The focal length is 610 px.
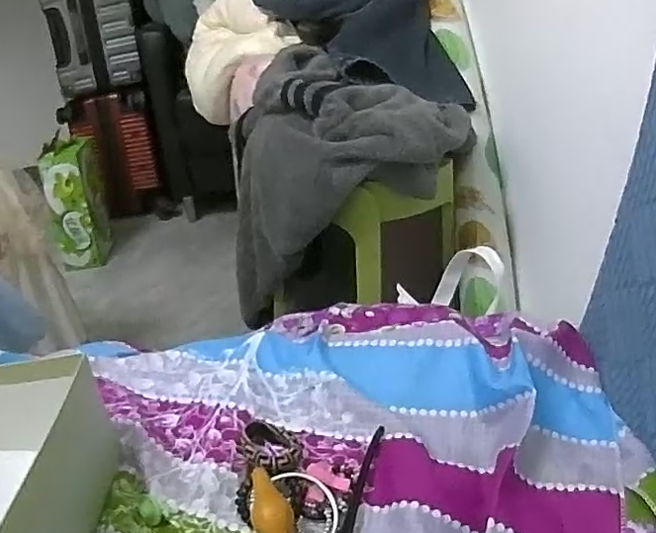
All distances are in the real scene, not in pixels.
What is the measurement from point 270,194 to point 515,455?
62.1cm

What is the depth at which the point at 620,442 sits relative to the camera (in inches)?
17.87

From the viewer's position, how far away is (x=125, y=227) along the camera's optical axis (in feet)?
6.04

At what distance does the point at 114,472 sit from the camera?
44.0 cm

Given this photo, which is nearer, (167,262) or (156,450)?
(156,450)

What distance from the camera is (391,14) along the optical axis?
3.634 feet

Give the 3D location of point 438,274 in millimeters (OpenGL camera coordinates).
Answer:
(195, -9, -1069)

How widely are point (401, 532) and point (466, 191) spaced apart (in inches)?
28.54

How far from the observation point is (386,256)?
93.6 centimetres

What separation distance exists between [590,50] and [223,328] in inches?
38.70

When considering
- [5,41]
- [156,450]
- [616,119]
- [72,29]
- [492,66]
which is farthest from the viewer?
[5,41]

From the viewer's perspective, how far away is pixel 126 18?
5.178ft

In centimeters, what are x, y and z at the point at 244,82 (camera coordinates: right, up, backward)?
(-16.0, 39.2, -123.2)

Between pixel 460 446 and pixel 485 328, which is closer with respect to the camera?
pixel 460 446

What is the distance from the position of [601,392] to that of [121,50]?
156.9 cm

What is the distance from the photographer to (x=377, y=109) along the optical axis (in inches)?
34.53

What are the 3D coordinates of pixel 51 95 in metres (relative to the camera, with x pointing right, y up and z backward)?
(-1.051, 0.738, -2.197)

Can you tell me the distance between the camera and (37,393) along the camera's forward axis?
430mm

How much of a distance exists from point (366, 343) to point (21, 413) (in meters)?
0.31

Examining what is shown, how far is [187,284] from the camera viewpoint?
60.42 inches

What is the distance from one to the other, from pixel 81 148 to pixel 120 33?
37.5cm

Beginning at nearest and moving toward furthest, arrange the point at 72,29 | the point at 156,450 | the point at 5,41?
the point at 156,450
the point at 72,29
the point at 5,41

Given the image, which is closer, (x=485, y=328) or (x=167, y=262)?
(x=485, y=328)
